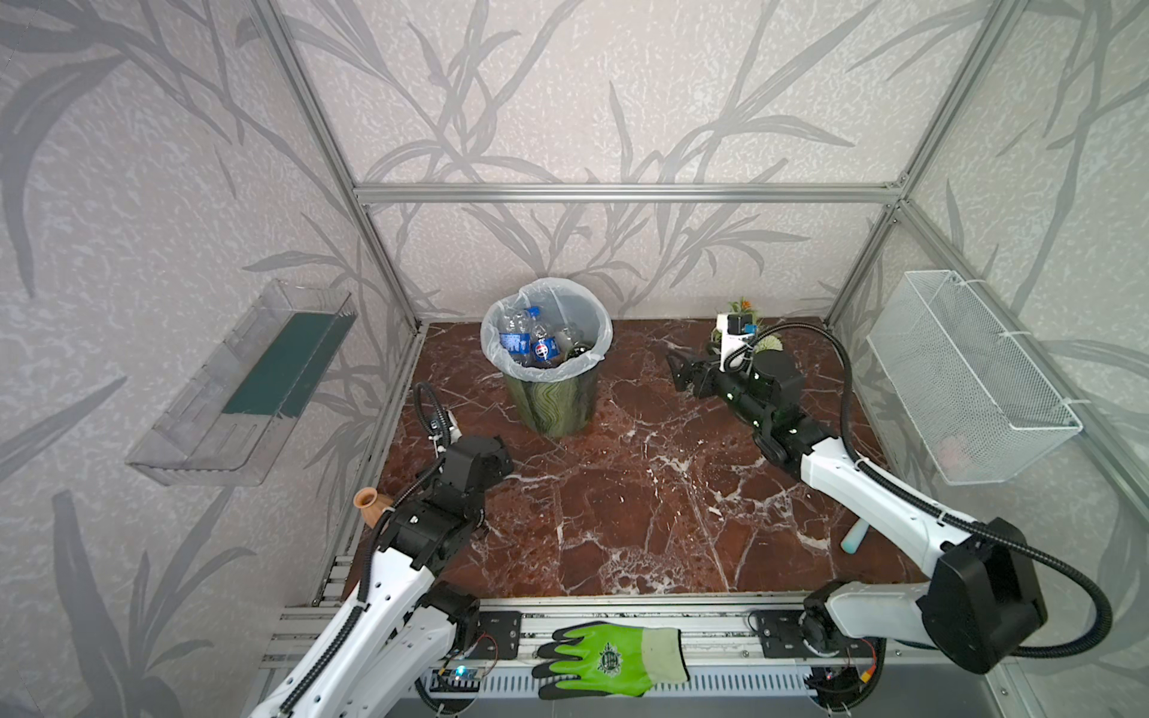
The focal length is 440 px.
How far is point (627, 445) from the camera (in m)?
0.989
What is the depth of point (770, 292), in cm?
121.4
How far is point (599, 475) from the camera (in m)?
0.948
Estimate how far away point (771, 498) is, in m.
0.911
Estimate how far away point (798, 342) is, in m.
1.191
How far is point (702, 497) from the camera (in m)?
0.913
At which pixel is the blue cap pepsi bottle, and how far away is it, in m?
(545, 349), 0.917 m
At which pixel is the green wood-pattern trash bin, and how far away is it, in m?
(560, 408), 0.904 m
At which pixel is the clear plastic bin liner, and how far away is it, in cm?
(561, 301), 94.6 cm
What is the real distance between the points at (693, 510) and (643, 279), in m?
0.595
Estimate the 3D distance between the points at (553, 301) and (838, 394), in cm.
73.0
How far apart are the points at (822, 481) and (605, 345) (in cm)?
43.2
